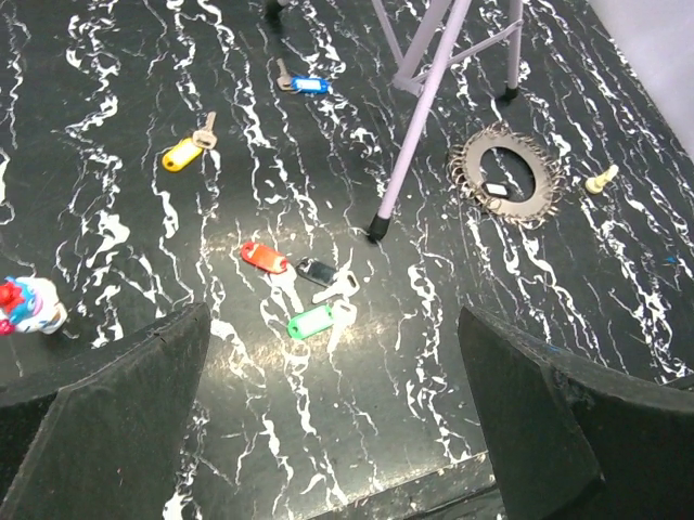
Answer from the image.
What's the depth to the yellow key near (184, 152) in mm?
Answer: 453 mm
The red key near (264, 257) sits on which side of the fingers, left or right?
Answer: Left
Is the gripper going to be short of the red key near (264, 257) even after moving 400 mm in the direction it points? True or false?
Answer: False
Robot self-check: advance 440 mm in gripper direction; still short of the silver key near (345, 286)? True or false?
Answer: False
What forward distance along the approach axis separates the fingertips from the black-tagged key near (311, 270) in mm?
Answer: 194 mm
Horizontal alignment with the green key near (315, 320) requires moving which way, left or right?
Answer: Left
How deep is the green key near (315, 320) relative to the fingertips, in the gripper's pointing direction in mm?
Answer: 143 mm
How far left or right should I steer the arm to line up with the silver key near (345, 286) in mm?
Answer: 8 mm to the right
